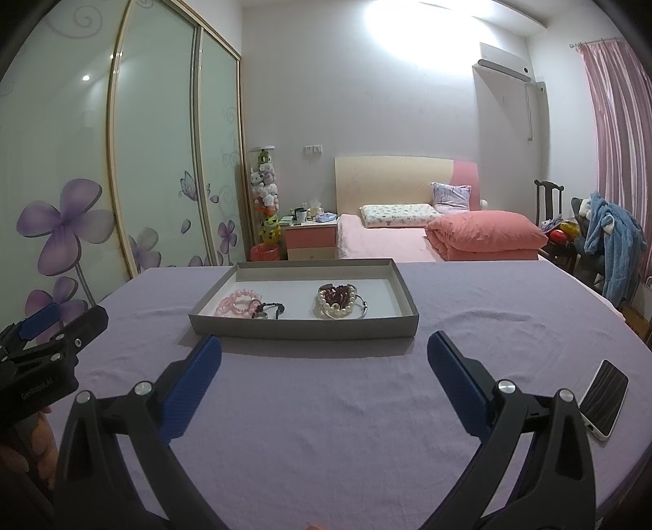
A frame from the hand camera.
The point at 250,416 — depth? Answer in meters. 0.211 meters
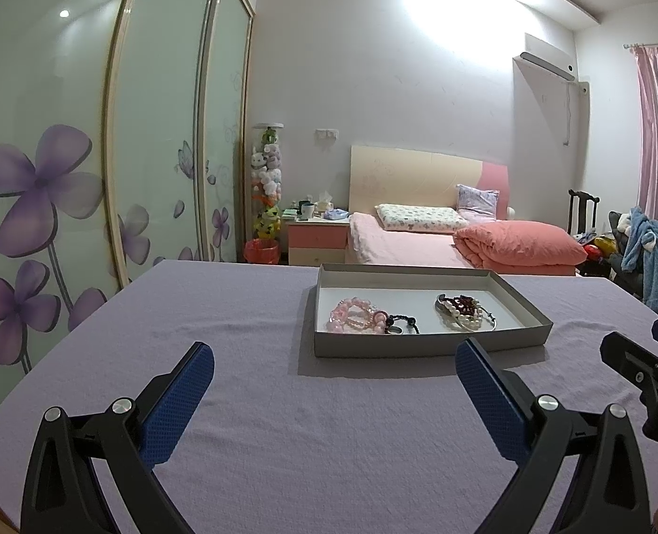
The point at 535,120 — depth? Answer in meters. 2.058 meters
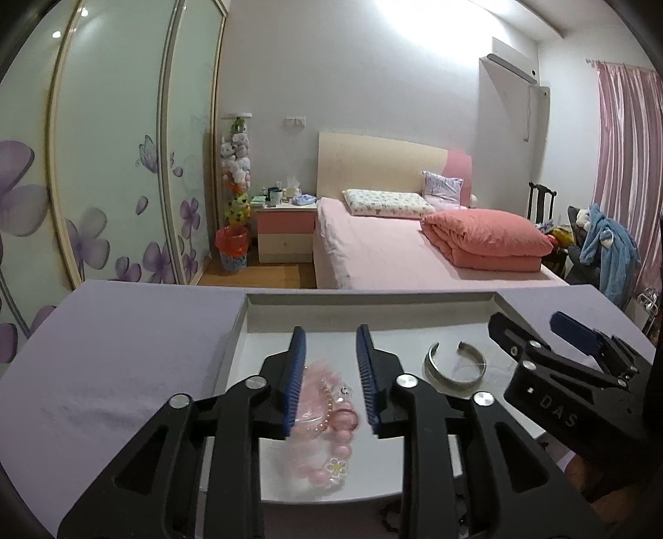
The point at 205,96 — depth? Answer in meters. 1.425 meters
